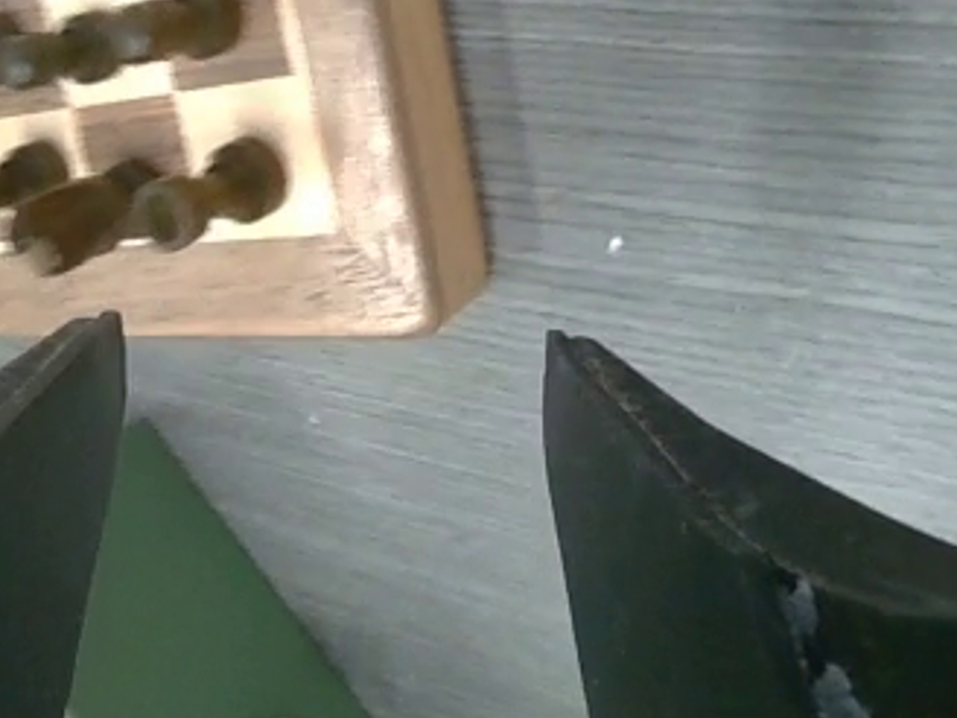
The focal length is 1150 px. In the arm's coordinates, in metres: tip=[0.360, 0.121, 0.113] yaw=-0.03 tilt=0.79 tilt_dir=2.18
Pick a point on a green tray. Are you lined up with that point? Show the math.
Green tray: pixel (261, 687)
Where the gripper would land, going straight down: (581, 200)
Error right in the picture ≈ -0.067 m
Error up in the picture ≈ -0.128 m
Picture right, in the arm's axes = (cos(yaw), sin(yaw)) = (cos(-0.03), sin(-0.03)) = (1.000, -0.030)
Picture up, in the arm's axes = (-sin(yaw), cos(yaw)) = (0.030, 1.000)
Move = error right × picture right + error up × picture up = -0.067 × (1.000, -0.030) + (-0.128) × (0.030, 1.000) = (-0.071, -0.126) m
New position = tip + move = (0.360, 0.121) + (-0.071, -0.126) = (0.289, -0.005) m
Length of the move = √((-0.071)² + (-0.126)²) = 0.145 m
Lined up (within 0.02 m)? 0.145 ≥ 0.02, so no
